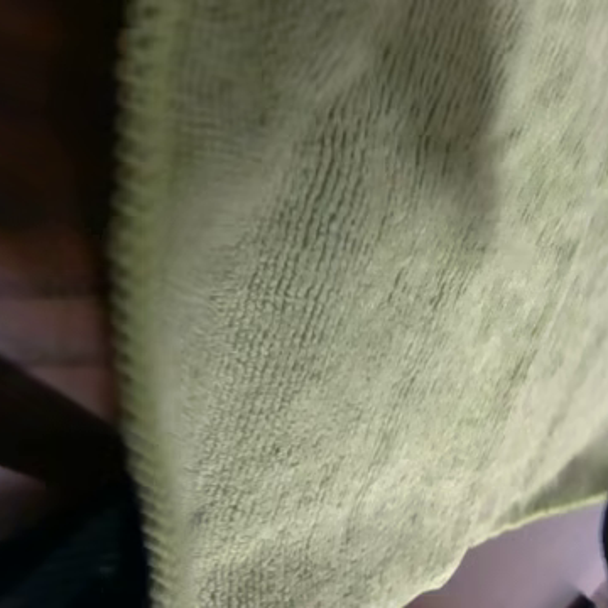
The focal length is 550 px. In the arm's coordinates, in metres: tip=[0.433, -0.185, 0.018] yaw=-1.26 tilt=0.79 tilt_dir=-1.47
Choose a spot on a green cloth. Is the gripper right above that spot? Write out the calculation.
Green cloth: pixel (421, 222)
Going straight down, the gripper lands at: (281, 420)
Gap right in the picture ~ 0.038 m
Gap up in the picture ~ 0.032 m
Picture right, in the arm's axes = (cos(yaw), sin(yaw)) = (cos(-1.26), sin(-1.26)) = (0.306, -0.952)
Picture up, in the arm's axes = (-sin(yaw), cos(yaw)) = (0.952, 0.306)
Move = gap right * picture right + gap up * picture up = 0.038 * (0.306, -0.952) + 0.032 * (0.952, 0.306) = (0.042, -0.026) m
Target = tip + move = (0.433, -0.185) + (0.042, -0.026) = (0.475, -0.211) m
Distance to move = sqrt(0.042**2 + (-0.026)**2) = 0.049 m
Lined up (within 0.02 m)? 0.049 >= 0.02, so no
